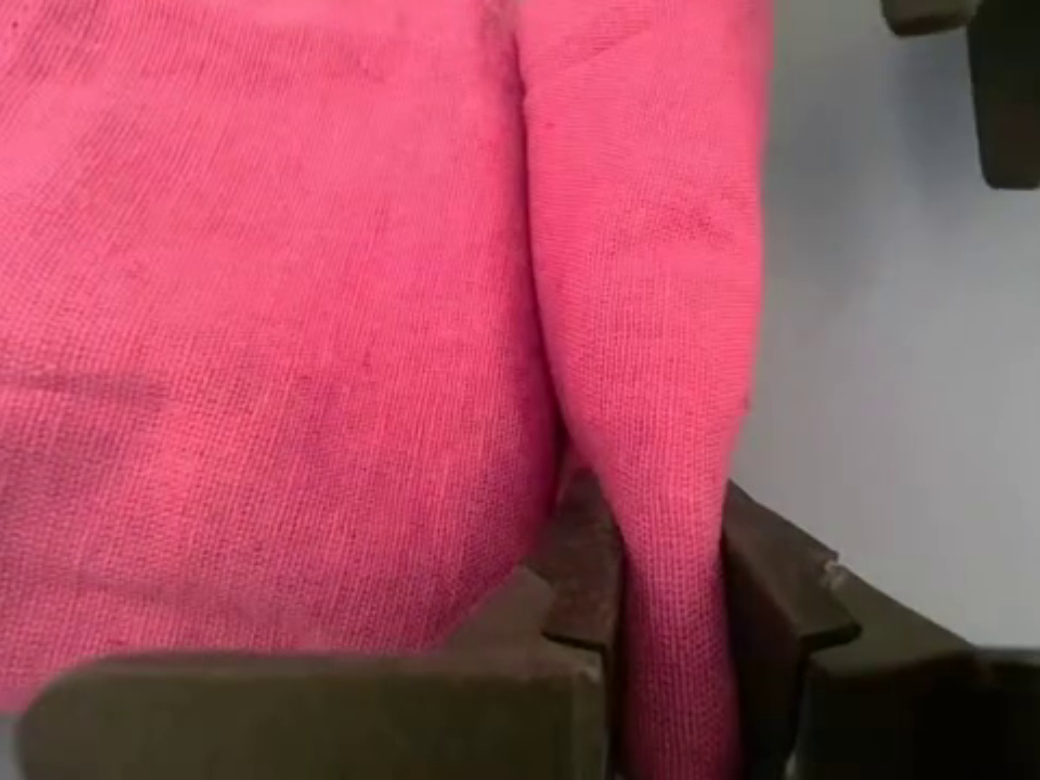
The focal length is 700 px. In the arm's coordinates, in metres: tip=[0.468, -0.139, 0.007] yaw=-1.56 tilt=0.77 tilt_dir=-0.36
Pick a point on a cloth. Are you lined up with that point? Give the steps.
Cloth: at (319, 241)
Going straight down, the gripper lands at: (641, 527)
Error right in the picture ≈ -0.056 m
Error up in the picture ≈ 0.045 m
Picture right, in the arm's axes = (cos(yaw), sin(yaw)) = (cos(-1.56), sin(-1.56)) = (0.011, -1.000)
Picture up, in the arm's axes = (-sin(yaw), cos(yaw)) = (1.000, 0.011)
Move = error right × picture right + error up × picture up = -0.056 × (0.011, -1.000) + 0.045 × (1.000, 0.011) = (0.044, 0.056) m
New position = tip + move = (0.468, -0.139) + (0.044, 0.056) = (0.512, -0.083) m
Distance to move = √(0.044² + 0.056²) = 0.071 m
Lined up (within 0.02 m)? 0.071 ≥ 0.02, so no
